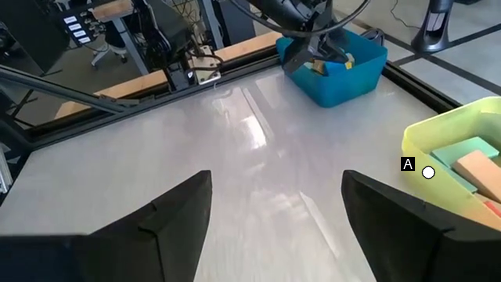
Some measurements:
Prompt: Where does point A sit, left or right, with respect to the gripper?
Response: Confirmed: right.

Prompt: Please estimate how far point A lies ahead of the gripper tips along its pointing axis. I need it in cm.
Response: 13.6 cm in the pointing direction.

